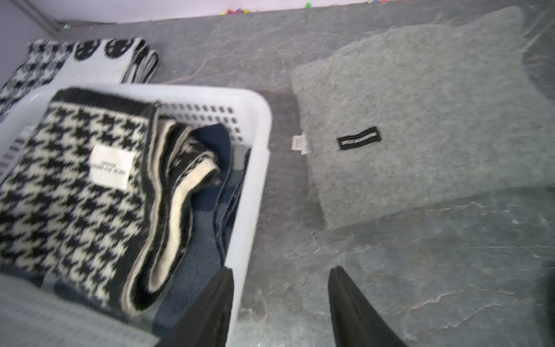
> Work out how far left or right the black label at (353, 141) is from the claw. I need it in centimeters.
9.3 cm to the right, approximately.
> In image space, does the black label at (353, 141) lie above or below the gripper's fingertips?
In the camera image, the black label at (353, 141) is above the gripper's fingertips.
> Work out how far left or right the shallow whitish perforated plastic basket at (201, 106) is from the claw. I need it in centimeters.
9.2 cm to the left, approximately.
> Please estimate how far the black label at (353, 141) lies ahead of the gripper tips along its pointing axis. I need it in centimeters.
It's 17.8 cm.
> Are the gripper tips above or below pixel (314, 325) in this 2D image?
In the 2D image, the gripper tips are above pixel (314, 325).
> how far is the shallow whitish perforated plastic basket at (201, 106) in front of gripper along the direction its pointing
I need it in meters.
0.167 m in the pointing direction.
